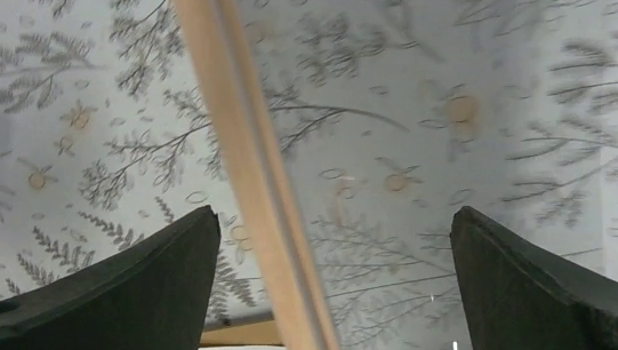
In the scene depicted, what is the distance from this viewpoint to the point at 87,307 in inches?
3.12

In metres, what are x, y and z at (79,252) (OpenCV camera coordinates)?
(-0.117, 0.039, 0.260)

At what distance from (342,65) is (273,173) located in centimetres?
5.8

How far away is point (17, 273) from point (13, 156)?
66 mm

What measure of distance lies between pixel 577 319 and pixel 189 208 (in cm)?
19.7

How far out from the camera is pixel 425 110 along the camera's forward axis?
20.8 centimetres

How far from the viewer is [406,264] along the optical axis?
0.756 ft

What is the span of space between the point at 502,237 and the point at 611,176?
12.4 centimetres

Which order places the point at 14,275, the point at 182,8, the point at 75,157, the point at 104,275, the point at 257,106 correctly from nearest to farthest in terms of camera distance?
the point at 104,275
the point at 182,8
the point at 257,106
the point at 75,157
the point at 14,275

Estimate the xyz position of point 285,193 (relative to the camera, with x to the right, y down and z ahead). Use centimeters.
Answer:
(-1.1, 0.9, 23.0)

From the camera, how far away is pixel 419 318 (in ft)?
0.778

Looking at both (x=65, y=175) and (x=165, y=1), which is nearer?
(x=165, y=1)

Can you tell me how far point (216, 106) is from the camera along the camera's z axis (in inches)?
8.05

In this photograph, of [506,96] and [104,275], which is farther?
[506,96]

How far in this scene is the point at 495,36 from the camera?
19.4cm

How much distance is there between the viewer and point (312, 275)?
0.789ft

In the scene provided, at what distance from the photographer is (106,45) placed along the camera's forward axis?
0.225 metres

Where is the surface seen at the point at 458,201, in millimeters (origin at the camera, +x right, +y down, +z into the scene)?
(67, 12, 217)

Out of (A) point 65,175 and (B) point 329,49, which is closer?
(B) point 329,49

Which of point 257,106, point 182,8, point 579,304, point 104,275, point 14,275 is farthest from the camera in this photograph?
point 14,275

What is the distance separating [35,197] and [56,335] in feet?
0.702

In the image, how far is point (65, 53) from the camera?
23.0 centimetres

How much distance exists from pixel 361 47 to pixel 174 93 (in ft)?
0.286
